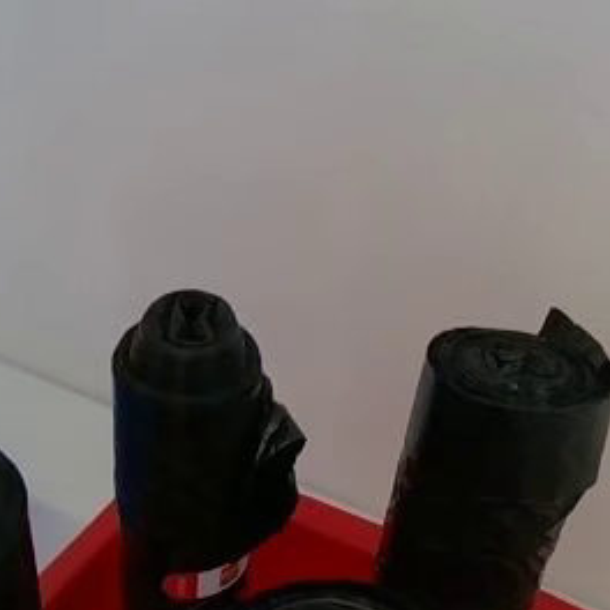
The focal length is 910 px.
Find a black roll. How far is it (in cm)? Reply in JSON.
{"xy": [509, 426], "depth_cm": 20.7}
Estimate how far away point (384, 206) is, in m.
0.340
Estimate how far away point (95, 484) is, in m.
0.424
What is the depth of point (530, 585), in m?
0.237
